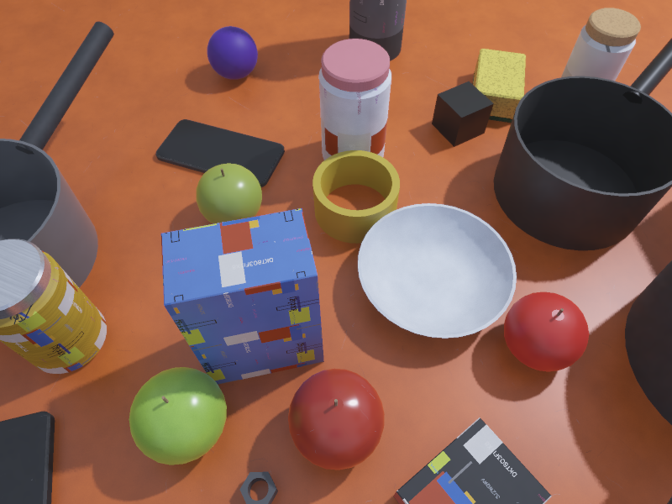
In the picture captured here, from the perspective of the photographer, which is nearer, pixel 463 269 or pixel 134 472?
pixel 134 472

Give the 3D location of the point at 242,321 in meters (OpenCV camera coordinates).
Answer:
(-0.070, 0.051, 0.380)

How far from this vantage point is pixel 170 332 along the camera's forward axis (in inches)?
19.75

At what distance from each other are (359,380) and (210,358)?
124 mm

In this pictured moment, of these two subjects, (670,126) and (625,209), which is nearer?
(625,209)

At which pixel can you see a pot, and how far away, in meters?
[590, 154], 0.621 meters

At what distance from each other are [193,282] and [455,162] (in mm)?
388

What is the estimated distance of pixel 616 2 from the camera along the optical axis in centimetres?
80.3

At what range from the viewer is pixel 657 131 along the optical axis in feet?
1.797

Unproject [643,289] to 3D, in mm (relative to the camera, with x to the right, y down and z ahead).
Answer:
(314, 38, 523)

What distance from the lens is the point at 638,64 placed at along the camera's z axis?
72.0 cm

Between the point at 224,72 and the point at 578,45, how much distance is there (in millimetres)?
445

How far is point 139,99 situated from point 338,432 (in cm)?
53.0

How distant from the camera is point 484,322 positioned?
473 millimetres

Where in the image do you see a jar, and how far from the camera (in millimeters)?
[603, 44], 597 millimeters

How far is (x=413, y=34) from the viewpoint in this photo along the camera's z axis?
76.2 centimetres

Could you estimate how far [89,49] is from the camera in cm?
55.9

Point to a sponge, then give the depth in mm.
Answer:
[501,81], 642 mm

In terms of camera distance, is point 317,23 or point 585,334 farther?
point 317,23

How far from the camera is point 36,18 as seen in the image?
0.792 meters
